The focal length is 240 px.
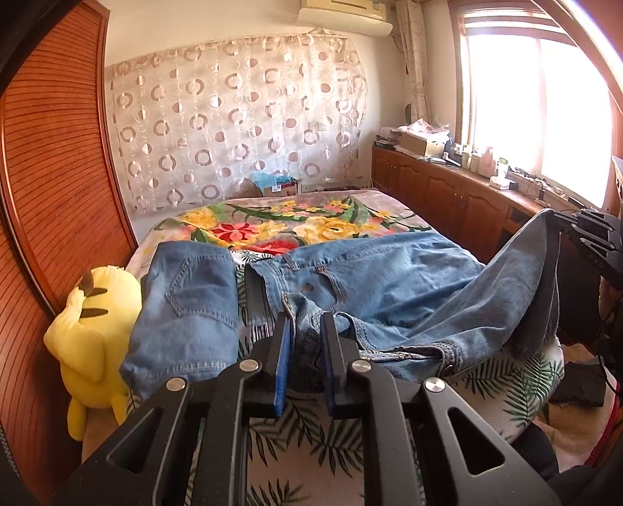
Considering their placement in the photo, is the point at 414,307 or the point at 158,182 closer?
the point at 414,307

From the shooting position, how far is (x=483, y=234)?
1.196 metres

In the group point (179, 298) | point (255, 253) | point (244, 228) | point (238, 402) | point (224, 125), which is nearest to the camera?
point (238, 402)

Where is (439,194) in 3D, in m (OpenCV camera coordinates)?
(0.940, -0.479, 1.468)

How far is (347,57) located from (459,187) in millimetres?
1447

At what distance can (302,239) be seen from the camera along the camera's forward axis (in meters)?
1.041

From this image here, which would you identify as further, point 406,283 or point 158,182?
point 158,182

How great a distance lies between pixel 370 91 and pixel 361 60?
0.315 metres

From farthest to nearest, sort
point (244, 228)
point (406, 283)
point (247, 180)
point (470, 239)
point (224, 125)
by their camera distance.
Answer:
point (247, 180) > point (224, 125) > point (470, 239) > point (244, 228) > point (406, 283)

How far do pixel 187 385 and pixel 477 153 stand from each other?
1.974 meters

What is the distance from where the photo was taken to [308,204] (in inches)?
53.49

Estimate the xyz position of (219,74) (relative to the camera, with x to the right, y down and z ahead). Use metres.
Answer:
(-0.667, -1.437, 1.341)

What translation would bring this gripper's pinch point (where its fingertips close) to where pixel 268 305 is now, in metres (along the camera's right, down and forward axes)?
(-0.054, 0.027, 0.206)

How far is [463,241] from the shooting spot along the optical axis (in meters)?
1.359

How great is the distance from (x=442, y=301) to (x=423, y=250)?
0.157m

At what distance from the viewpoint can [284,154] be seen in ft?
6.195

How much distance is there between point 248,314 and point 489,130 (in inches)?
80.84

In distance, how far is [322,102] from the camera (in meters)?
1.694

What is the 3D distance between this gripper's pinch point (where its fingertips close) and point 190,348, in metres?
0.161

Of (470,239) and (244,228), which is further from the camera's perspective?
(470,239)

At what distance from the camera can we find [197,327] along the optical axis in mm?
246

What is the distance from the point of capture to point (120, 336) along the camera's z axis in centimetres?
40.6

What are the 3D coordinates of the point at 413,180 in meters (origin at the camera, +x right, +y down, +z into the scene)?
(0.837, -0.635, 1.679)

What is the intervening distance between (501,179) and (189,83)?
2.282 metres

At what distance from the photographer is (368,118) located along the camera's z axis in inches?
73.35

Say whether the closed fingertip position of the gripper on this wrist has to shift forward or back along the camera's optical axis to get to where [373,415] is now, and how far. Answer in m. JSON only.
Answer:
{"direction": "back", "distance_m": 0.076}

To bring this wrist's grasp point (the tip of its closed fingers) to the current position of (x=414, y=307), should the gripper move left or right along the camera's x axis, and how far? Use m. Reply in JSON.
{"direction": "right", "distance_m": 0.155}
